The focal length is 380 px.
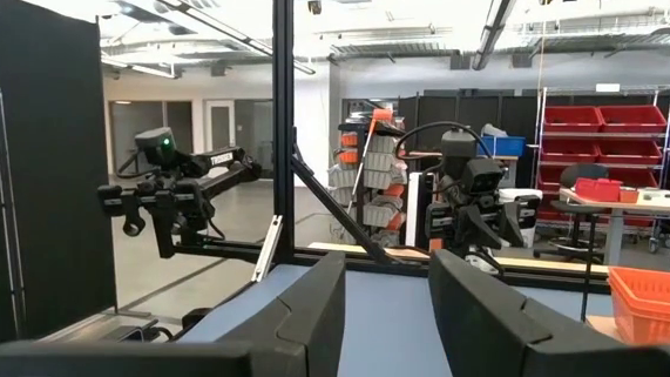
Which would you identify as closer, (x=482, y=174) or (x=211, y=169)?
(x=482, y=174)

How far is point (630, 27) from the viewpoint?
12.839ft

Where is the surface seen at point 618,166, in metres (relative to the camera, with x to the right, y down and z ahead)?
(2.601, -0.206, 3.342)

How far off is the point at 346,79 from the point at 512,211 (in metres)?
4.437

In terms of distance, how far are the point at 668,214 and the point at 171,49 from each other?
509.8 cm

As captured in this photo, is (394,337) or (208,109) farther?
(208,109)

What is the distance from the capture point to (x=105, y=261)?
81.72 inches

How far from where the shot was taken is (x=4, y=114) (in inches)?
61.97

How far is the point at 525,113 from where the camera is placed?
3.648 metres

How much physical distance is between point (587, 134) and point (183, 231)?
3.788 m

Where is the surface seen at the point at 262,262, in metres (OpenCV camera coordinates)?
(-0.142, 0.145, 0.745)

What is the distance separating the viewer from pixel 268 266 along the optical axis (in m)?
0.747

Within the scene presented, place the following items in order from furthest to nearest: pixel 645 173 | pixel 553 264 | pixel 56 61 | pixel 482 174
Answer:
1. pixel 645 173
2. pixel 56 61
3. pixel 553 264
4. pixel 482 174

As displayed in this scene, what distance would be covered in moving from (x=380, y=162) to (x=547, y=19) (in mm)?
2775

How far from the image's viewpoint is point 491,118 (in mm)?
3828

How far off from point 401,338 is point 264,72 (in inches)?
182.84

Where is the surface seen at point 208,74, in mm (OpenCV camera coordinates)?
(-1568, -1410, 4794)

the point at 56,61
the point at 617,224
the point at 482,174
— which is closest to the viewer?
the point at 482,174

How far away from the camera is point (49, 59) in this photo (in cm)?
178.3

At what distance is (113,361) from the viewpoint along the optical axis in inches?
1.38

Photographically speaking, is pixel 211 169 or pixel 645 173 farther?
pixel 645 173

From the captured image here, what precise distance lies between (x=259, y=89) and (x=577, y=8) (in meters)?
3.626

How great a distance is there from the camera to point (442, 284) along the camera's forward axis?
92 millimetres
